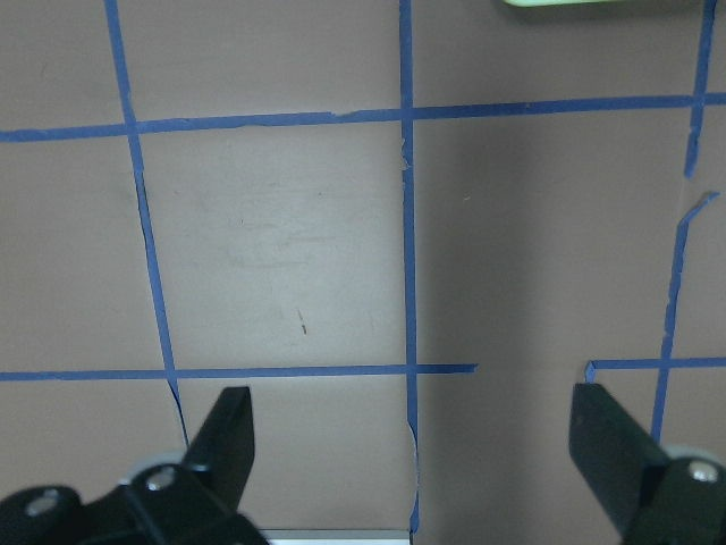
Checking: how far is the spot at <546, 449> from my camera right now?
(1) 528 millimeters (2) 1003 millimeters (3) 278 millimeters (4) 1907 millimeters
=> 1
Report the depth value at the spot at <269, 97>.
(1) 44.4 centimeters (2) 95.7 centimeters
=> 1
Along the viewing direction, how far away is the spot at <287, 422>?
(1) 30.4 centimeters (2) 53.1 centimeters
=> 2
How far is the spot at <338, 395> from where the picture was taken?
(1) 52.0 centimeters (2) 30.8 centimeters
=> 1
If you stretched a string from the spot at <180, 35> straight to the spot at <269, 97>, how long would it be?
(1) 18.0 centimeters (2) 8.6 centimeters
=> 2
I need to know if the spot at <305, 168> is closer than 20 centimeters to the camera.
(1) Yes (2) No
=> 2
